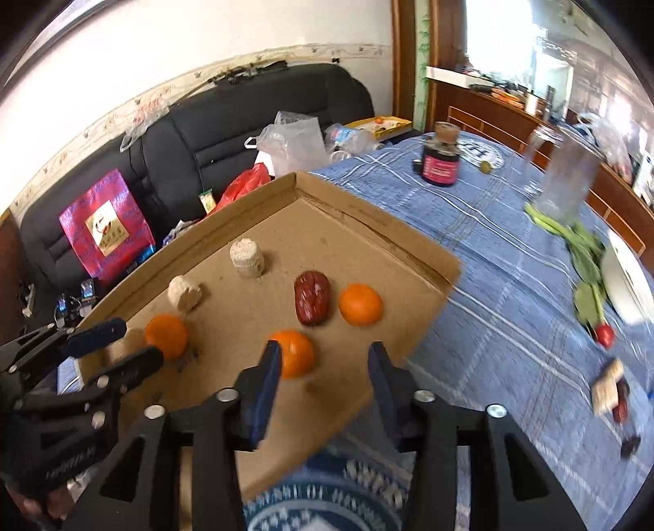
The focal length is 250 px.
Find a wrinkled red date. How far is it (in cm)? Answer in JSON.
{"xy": [312, 290], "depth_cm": 18.1}
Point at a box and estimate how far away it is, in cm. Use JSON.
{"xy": [305, 221], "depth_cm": 26.2}
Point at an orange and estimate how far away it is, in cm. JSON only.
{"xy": [164, 332], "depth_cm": 15.7}
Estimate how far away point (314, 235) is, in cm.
24.8
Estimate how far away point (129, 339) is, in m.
0.156
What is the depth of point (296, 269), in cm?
22.3
